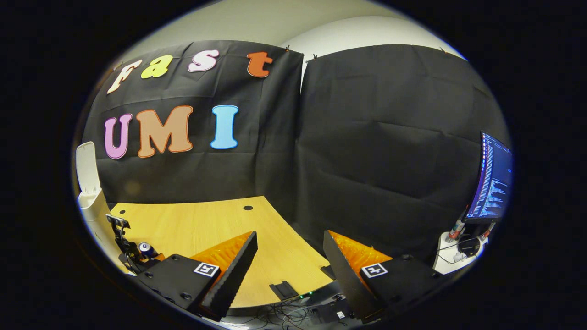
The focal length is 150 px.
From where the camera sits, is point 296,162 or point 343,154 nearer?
point 343,154

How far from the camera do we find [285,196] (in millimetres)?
1169

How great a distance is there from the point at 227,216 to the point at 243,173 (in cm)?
35.3

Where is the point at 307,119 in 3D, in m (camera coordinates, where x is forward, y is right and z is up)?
(1.003, 0.145, 0.485)

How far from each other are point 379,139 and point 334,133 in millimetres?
289

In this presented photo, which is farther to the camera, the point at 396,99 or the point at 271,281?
the point at 396,99

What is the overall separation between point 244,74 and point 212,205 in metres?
1.018

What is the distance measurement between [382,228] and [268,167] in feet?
2.716

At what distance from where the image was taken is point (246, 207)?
2.725ft

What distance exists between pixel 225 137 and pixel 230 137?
29 millimetres

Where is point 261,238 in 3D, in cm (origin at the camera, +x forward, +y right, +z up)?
(56.1, -10.7, -26.8)

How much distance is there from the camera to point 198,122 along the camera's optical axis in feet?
2.384

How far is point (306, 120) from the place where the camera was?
101.3 centimetres

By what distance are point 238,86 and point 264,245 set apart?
105.1cm

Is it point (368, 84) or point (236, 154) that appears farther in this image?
point (236, 154)

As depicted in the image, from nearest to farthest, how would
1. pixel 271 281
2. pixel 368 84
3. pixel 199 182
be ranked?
pixel 271 281
pixel 368 84
pixel 199 182

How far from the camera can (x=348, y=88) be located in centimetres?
69.0

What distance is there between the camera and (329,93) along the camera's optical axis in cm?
81.4

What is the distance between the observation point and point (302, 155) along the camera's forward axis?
107.3cm

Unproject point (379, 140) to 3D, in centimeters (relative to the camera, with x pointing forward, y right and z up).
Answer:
(60.4, 43.3, 21.0)

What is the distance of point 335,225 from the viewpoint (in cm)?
85.9

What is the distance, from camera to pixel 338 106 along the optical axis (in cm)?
77.7

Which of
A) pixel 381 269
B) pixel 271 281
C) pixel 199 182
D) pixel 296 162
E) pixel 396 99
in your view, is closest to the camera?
pixel 381 269
